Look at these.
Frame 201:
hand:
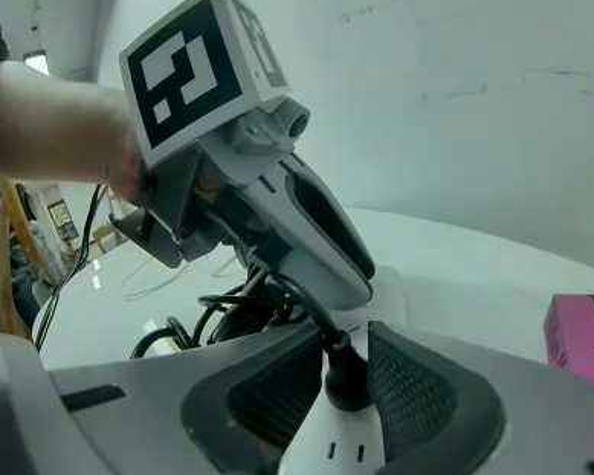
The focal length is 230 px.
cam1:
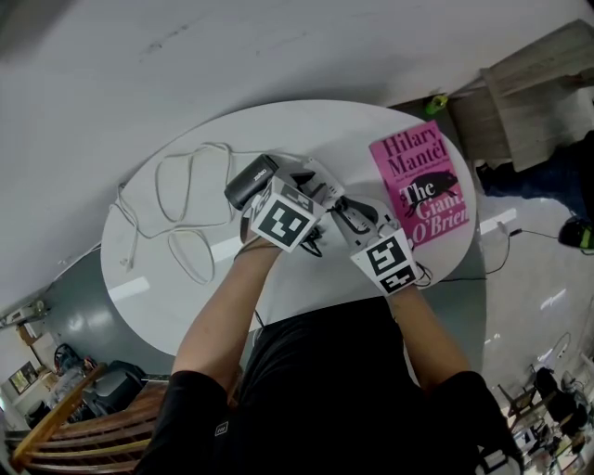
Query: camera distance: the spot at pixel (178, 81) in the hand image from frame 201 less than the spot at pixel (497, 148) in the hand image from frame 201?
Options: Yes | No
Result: Yes
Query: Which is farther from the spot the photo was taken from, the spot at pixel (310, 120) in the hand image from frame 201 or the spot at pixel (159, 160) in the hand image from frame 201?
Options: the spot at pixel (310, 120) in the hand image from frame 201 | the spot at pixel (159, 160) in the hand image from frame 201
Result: the spot at pixel (310, 120) in the hand image from frame 201
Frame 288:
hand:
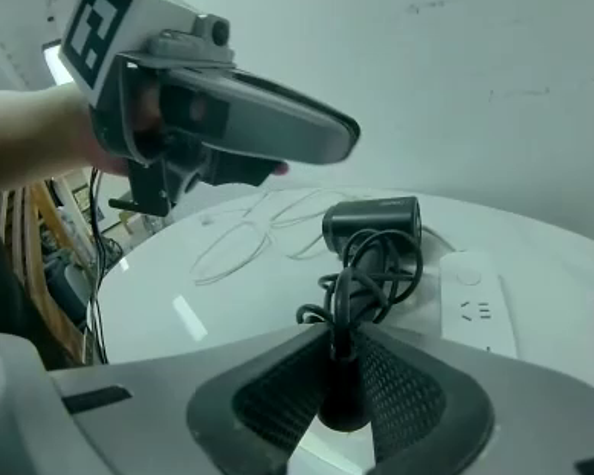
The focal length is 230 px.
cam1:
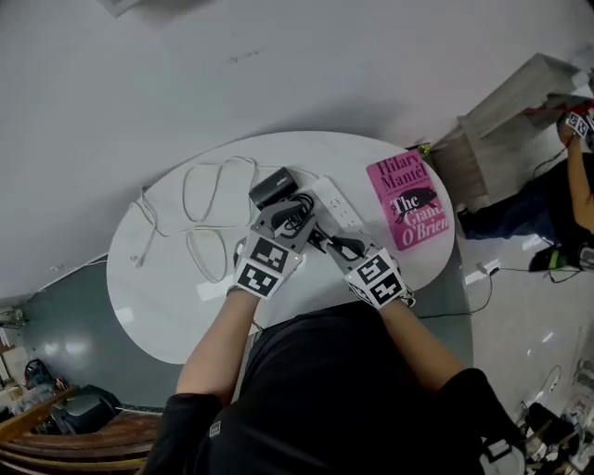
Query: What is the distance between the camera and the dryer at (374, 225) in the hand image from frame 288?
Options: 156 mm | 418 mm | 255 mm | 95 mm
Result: 255 mm
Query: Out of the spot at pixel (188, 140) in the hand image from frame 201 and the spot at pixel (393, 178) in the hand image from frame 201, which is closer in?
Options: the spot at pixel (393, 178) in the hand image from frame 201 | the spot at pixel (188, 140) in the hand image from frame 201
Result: the spot at pixel (188, 140) in the hand image from frame 201
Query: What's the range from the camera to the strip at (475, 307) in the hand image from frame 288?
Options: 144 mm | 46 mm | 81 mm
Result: 144 mm
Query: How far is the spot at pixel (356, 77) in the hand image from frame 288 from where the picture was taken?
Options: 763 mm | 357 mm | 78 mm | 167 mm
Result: 357 mm
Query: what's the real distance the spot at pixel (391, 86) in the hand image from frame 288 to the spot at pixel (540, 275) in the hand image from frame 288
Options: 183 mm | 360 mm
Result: 360 mm
